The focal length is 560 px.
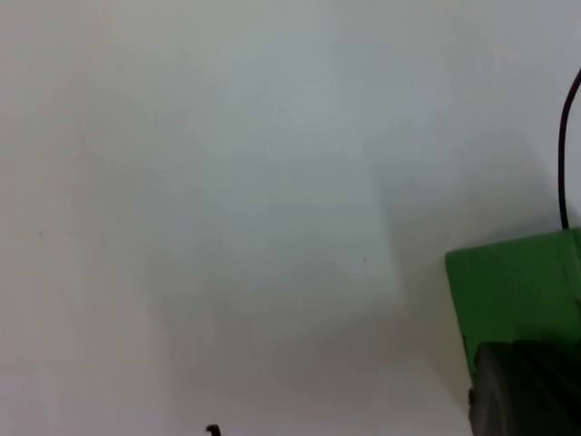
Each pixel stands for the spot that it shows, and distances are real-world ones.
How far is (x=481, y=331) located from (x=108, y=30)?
12.4 cm

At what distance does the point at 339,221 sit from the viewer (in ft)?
0.51

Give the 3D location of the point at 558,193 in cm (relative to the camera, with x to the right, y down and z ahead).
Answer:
(8.1, -1.1, 17.1)

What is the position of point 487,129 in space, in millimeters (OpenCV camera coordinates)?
(59, -30, 169)

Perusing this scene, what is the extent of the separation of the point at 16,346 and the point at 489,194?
13.3 centimetres

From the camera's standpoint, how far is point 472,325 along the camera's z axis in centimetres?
14.7

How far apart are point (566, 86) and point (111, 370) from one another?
0.16 m

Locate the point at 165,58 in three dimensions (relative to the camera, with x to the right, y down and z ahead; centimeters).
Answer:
(-3.4, -4.5, 15.0)

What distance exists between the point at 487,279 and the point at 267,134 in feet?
0.23

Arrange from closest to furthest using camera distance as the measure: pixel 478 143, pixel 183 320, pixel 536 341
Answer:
pixel 536 341 → pixel 183 320 → pixel 478 143

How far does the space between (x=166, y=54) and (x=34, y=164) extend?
4.5 centimetres

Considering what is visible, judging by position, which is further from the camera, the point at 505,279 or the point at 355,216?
the point at 355,216

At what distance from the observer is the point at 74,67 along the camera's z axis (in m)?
0.14

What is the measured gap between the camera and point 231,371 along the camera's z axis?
0.467 ft

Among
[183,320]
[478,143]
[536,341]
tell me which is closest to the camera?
[536,341]

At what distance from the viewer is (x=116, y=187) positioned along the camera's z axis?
14.2cm

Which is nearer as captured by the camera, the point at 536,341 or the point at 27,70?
the point at 536,341

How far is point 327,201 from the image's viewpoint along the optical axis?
0.15 meters

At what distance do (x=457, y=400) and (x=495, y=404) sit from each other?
0.176 feet

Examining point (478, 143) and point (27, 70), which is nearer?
point (27, 70)

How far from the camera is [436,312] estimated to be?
15.7cm

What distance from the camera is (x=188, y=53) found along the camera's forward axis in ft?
0.50

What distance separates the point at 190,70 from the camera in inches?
5.95
